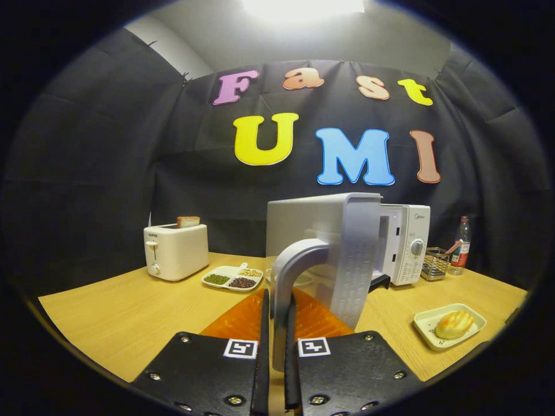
The image puts the divided dish at pixel x=232, y=278 at a depth of 460 mm.
The point at x=221, y=258 sits 698 mm from the camera.
The camera's distance to the point at x=191, y=196 comes out to 819 mm.
Of the point at x=184, y=249 and the point at x=156, y=147, the one in front from the camera's view is the point at x=184, y=249.
Relative to the camera, the point at x=421, y=157 sits at a depth of 664 mm.
The point at x=200, y=117 is farther from the camera than the point at x=173, y=256 by 441 mm.
